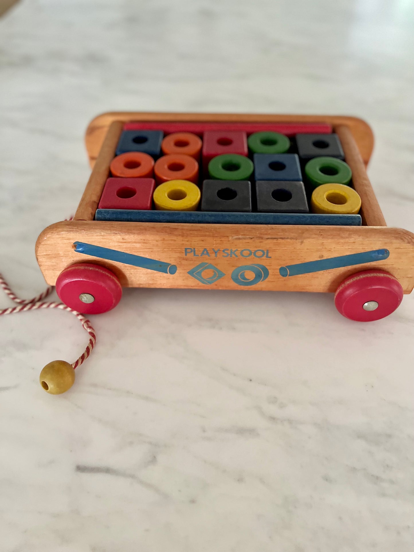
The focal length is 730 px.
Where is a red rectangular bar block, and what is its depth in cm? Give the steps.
Position in the image: (233, 126)
Opposite edges: (123, 126), (331, 127)
Apparent size = sqrt((331 - 123)**2 + (127 - 126)**2) = 208 px
Physical size ~ 19.8 cm
Distance = focal length * physical size / apparent size = 730 * 19.8 / 208 = 69.5 cm
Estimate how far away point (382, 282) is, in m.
0.581
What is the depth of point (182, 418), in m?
0.562
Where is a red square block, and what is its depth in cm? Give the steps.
Position in the image: (127, 194)
Opposite edges: (100, 197), (153, 191)
Apparent size = sqrt((153 - 100)**2 + (197 - 191)**2) = 53 px
Physical size ~ 4.5 cm
Distance = focal length * physical size / apparent size = 730 * 4.5 / 53 = 62.0 cm
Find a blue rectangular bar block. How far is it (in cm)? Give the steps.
Position in the image: (225, 217)
Opposite edges: (95, 215), (360, 219)
Apparent size = sqrt((360 - 95)**2 + (219 - 215)**2) = 265 px
Physical size ~ 21.3 cm
Distance = focal length * physical size / apparent size = 730 * 21.3 / 265 = 58.7 cm
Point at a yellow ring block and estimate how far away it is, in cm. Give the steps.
Position in the image: (335, 200)
Opposite edges: (311, 197), (360, 202)
Apparent size = sqrt((360 - 311)**2 + (202 - 197)**2) = 49 px
Physical size ~ 4.1 cm
Distance = focal length * physical size / apparent size = 730 * 4.1 / 49 = 61.1 cm
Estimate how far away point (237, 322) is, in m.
0.627
